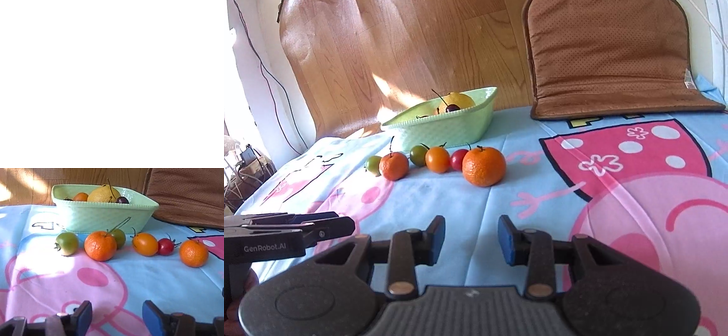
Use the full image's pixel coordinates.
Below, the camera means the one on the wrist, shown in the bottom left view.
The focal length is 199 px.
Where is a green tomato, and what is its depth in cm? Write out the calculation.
Pixel: (67, 243)
Endpoints: (64, 232), (71, 255)
Span in the image = sqrt((71 - 64)^2 + (255 - 232)^2) = 24 px
Physical span ≈ 3.0 cm
Distance = focal length * physical span / span in the image = 199 * 3.0 / 24 = 24.9 cm
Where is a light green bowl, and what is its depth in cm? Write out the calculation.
Pixel: (105, 214)
Endpoints: (56, 208), (156, 210)
Span in the image = sqrt((156 - 56)^2 + (210 - 208)^2) = 100 px
Physical span ≈ 15.5 cm
Distance = focal length * physical span / span in the image = 199 * 15.5 / 100 = 30.8 cm
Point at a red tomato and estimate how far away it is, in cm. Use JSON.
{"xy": [165, 246], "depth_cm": 27.5}
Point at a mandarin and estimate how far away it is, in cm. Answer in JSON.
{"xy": [100, 245], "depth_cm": 23.3}
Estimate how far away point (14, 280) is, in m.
0.18
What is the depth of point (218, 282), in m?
0.24
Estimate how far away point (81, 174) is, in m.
0.45
